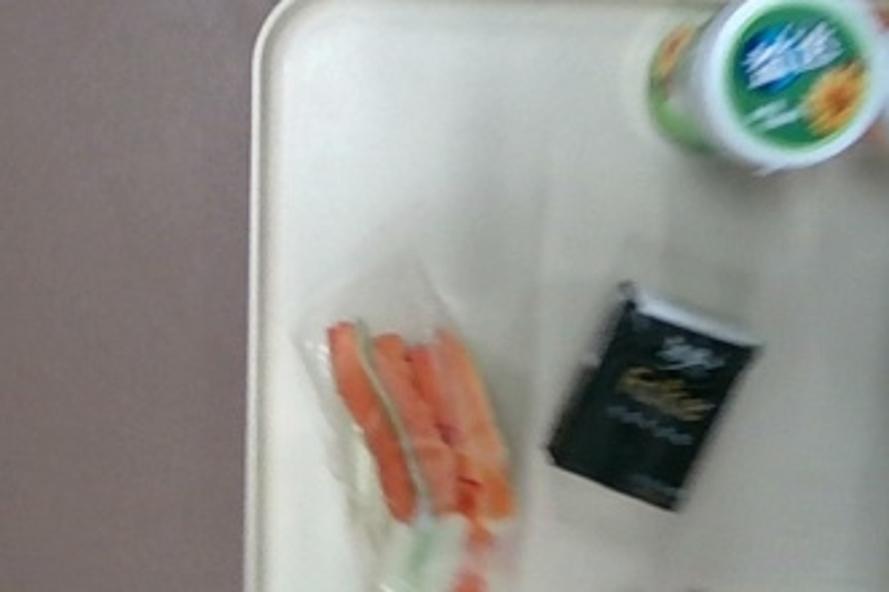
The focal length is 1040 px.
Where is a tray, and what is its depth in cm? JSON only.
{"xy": [448, 124], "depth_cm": 38.6}
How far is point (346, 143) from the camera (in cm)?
38.6
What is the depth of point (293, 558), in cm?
41.2
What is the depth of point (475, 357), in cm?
39.9
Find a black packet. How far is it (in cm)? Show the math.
Position in the image: (662, 365)
Edge pixels: (607, 486), (689, 315)
Apparent size = √((689 − 607)² + (486 − 315)²) = 190 px
Actual size ≈ 6.9 cm
Depth = focal length × actual size ÷ apparent size = 1040 × 6.9 ÷ 190 = 37.8 cm
